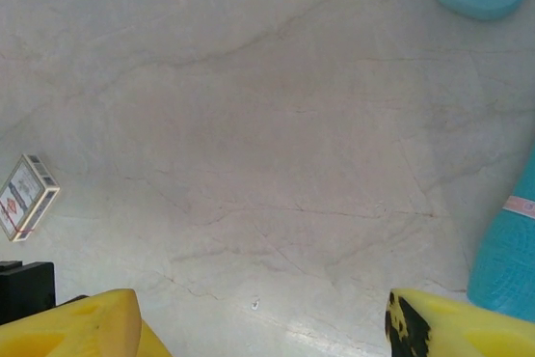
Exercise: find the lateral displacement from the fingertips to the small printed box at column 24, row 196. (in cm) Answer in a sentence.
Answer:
Compared with the fingertips, the small printed box at column 24, row 196 sits off to the side by 26.9 cm to the left.
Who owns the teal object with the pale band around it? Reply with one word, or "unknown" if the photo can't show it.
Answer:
Unknown
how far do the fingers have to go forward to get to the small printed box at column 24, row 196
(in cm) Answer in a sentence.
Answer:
The forward offset of the small printed box at column 24, row 196 from the gripper's fingertips along the gripper's pointing direction is 30.3 cm.
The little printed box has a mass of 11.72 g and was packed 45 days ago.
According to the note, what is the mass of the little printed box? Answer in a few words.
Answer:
11.72 g
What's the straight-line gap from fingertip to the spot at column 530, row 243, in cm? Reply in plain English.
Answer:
Straight-line range from the fingertips to the spot at column 530, row 243: 18.9 cm.
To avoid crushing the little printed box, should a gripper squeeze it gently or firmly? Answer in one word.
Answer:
Gently
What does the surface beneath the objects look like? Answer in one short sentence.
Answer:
It is a pale, marble-like surface with thin veins.
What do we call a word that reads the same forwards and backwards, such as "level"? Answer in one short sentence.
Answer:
It is called a palindrome.
